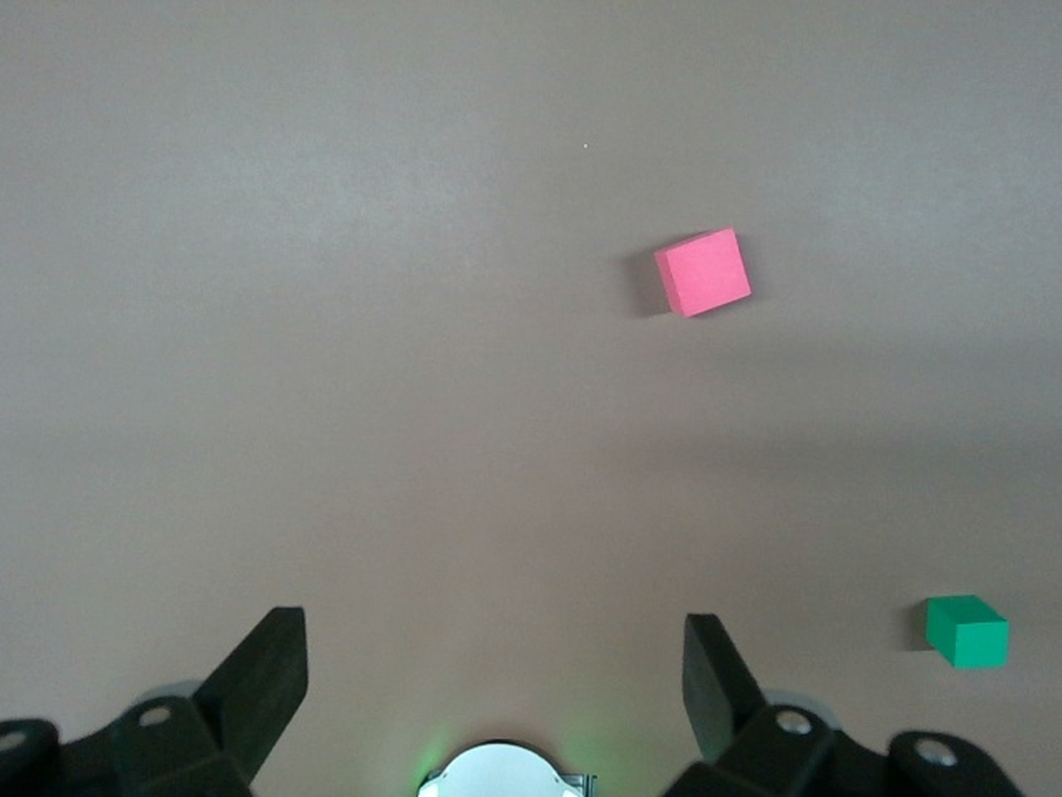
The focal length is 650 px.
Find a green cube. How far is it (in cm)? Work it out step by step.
Location: (968, 630)
Endpoints: (967, 595), (967, 668)
Apparent span = 668 - 595 = 73 px
Physical span ≈ 7.3 cm
Distance = focal length · physical span / apparent span = 650 · 7.3 / 73 = 65.0 cm
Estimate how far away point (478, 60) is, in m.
0.563
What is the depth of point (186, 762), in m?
0.089
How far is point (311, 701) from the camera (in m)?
0.718
